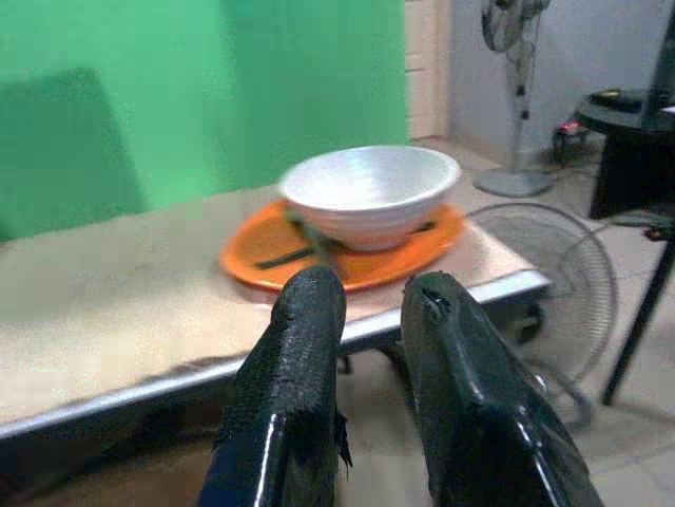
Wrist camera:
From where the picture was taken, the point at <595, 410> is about 0.966 metres away.
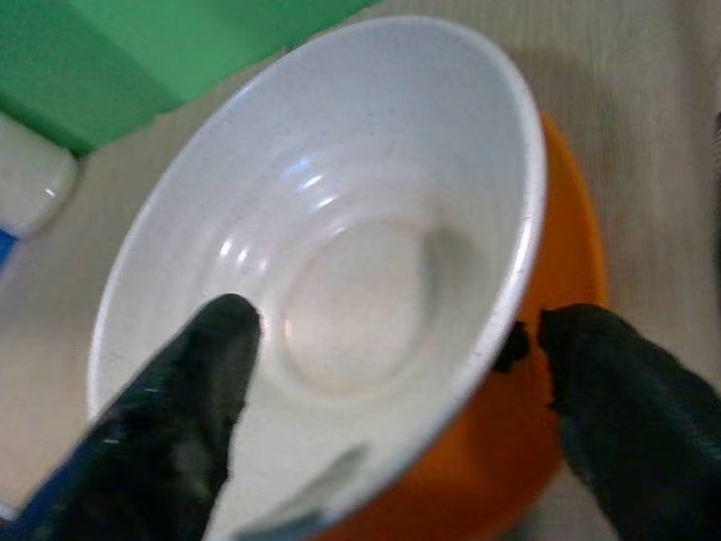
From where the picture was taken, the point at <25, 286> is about 0.423 metres away.
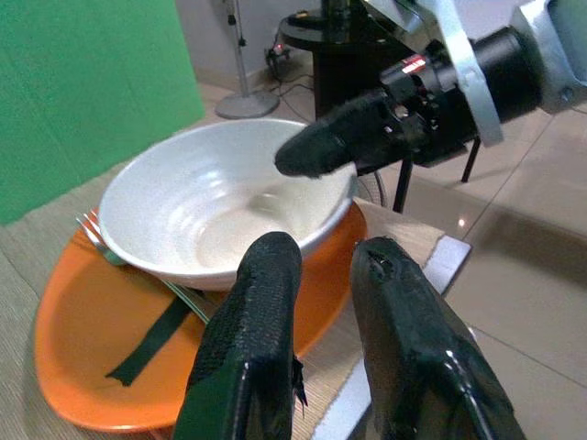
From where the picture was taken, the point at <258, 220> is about 0.285 metres away.
